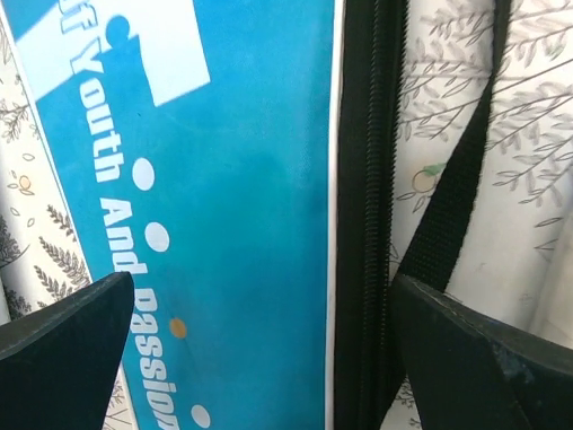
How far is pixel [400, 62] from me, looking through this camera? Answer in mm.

135 mm

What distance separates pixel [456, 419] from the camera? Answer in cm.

10.2 cm

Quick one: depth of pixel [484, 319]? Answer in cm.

10.4 cm

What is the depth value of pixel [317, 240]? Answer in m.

0.140 m

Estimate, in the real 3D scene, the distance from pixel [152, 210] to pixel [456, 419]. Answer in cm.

12.1 cm

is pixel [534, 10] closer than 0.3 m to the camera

yes

